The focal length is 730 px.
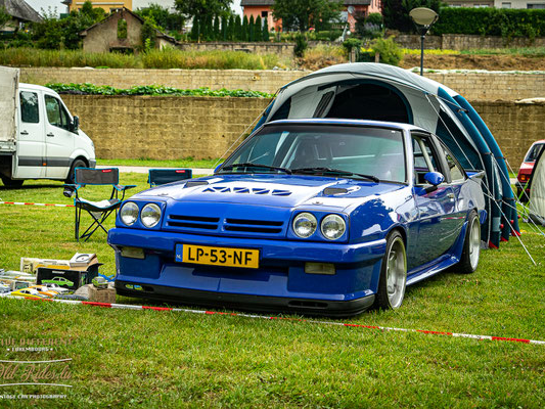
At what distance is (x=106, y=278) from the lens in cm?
618

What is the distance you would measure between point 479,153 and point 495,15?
5521cm

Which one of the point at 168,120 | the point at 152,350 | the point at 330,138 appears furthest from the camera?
the point at 168,120

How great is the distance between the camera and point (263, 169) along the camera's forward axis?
614 centimetres

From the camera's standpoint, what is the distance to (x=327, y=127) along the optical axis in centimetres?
649

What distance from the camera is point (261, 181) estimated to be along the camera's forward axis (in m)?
5.63

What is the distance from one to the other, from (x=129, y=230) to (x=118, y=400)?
1.99 metres

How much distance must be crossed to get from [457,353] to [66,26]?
2618 inches

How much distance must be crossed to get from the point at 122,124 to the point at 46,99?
1160 cm

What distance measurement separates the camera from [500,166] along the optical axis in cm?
993

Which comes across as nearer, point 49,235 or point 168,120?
point 49,235

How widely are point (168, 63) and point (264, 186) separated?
33.1 meters

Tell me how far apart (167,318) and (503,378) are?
7.16 feet

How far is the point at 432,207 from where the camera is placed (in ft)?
20.9

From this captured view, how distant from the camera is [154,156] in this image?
91.1 feet

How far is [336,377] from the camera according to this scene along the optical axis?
3.80m

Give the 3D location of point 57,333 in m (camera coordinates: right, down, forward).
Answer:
(-1.30, 0.78, 4.45)

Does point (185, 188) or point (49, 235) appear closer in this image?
point (185, 188)

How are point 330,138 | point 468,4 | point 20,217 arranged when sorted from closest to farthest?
point 330,138
point 20,217
point 468,4

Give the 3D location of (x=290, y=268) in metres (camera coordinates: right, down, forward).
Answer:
(0.12, 0.42, 4.85)

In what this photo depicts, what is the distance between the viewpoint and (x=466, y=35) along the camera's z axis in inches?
2395

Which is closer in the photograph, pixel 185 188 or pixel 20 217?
pixel 185 188

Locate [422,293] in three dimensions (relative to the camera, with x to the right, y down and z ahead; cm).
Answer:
(133, 79, 646)
